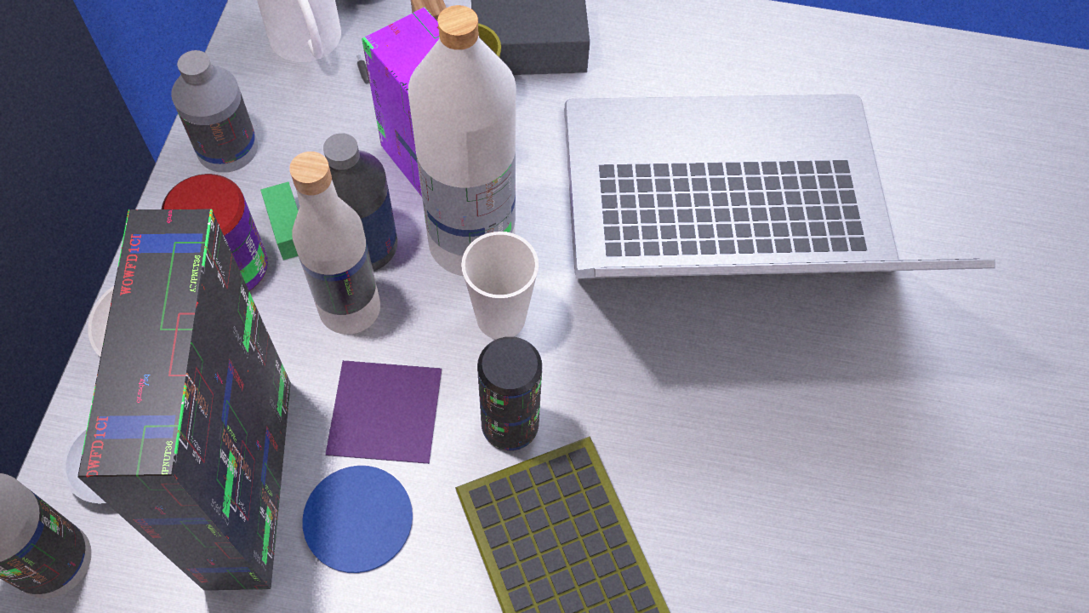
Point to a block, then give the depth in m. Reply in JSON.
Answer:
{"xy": [282, 216], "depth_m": 1.029}

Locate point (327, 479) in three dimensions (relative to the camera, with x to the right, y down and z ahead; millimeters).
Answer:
(-193, 154, 934)

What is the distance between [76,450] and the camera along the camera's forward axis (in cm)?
92.9

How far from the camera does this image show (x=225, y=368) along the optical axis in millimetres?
754

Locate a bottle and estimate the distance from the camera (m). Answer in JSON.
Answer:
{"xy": [213, 114], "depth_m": 1.011}

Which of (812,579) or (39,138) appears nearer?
(812,579)

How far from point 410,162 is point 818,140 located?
1.417 feet

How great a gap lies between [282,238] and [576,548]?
41.0cm

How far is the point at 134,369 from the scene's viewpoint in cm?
66.3

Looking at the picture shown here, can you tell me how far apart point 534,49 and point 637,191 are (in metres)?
0.197

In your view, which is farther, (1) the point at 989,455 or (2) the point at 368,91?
(2) the point at 368,91

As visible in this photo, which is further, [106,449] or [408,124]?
[408,124]

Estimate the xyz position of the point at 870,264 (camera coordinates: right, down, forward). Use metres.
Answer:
(0.262, -0.034, 0.843)

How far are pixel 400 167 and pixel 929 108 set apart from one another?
0.583 meters

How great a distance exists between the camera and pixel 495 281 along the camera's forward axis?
3.290 feet

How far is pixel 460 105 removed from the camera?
0.822 meters

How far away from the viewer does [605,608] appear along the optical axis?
87.5 centimetres

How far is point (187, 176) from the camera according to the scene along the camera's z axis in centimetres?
108.7

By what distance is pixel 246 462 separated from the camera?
81.0 cm
